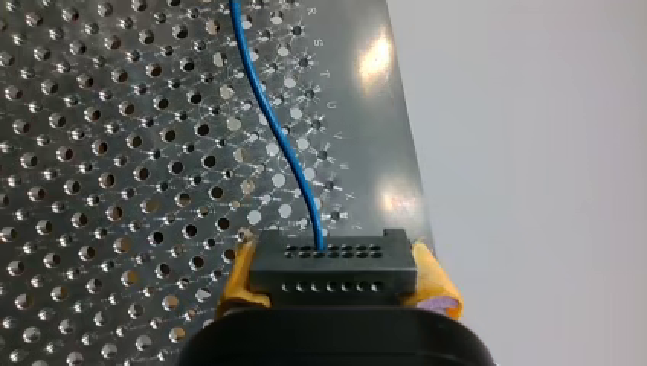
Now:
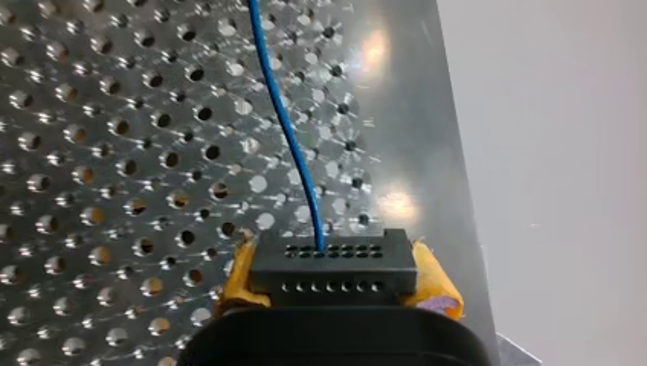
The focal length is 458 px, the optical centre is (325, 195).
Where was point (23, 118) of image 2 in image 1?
[57, 135]
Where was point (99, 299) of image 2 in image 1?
[121, 280]
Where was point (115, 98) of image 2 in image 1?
[129, 118]
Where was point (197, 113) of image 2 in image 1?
[197, 129]
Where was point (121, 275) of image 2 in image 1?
[138, 260]
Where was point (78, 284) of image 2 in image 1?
[104, 268]
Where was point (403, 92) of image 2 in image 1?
[367, 109]
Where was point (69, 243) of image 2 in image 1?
[96, 235]
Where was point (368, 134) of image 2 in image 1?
[338, 145]
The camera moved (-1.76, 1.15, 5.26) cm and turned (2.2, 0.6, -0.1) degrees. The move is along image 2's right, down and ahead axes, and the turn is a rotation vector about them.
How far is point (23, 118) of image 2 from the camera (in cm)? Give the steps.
Match in image 1: (57, 135)
Lens distortion: small
With the camera's turn undone = (57, 135) rotated by (-2.2, -0.6, 0.1) degrees = (52, 152)
Shift in y = 152 - 118 = 34 px
Pixels from centre = 152 - 195 = -43 px
Depth = (focal length · move down - pixels from centre · move ahead) / shift = (458 · 1.15 - (-43) · 5.26) / 34 = (526.7 - (-226.18)) / 34 = 752.88 / 34 = 22.1 cm
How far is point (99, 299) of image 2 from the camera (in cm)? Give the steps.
Match in image 1: (121, 280)
Lens distortion: small
With the camera's turn undone = (121, 280) rotated by (-2.2, -0.6, 0.1) degrees = (113, 298)
Shift in x = 113 - 99 = 14 px
Pixels from centre = 113 - 325 = -212 px
Depth = (focal length · move right - pixels from centre · move ahead) / shift = (458 · (-1.76) - (-212) · 5.26) / 14 = (-806.08 - (-1115.12)) / 14 = 309.04 / 14 = 22.1 cm
